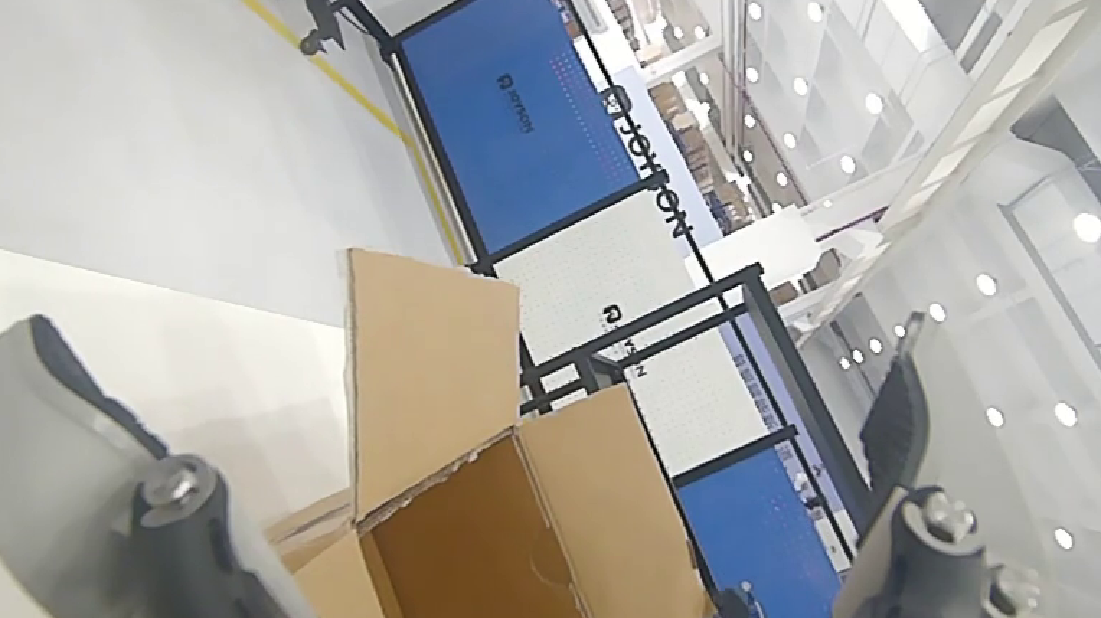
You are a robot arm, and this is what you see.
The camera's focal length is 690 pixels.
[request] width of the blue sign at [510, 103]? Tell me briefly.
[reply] 0.86 metres wide.
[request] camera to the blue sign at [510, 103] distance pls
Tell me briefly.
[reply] Maybe 3.67 metres.
